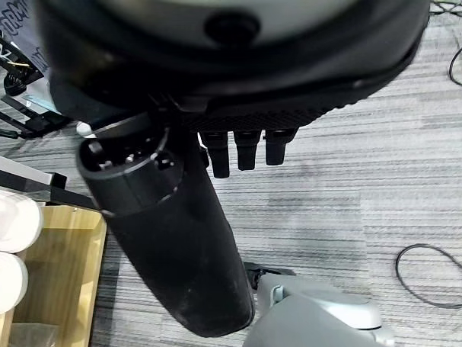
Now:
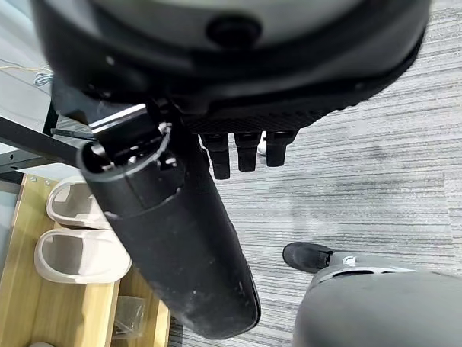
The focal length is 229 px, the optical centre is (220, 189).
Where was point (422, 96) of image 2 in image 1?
[345, 121]
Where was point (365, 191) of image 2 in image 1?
[293, 207]
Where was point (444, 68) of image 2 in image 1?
hidden
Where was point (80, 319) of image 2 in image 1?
out of view
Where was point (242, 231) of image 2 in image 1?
hidden
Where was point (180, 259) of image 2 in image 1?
on the gripper
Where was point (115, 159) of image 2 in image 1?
on the gripper
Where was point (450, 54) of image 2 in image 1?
hidden
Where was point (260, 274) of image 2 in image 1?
hidden
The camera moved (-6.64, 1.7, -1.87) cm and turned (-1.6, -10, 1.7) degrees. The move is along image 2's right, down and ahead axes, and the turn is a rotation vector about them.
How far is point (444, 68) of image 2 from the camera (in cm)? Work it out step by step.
In image 1: hidden, so can't triangulate
Estimated depth ≈ 53.3 cm
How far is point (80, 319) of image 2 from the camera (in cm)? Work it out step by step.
In image 1: out of view, so can't triangulate
Estimated depth ≈ 43.9 cm
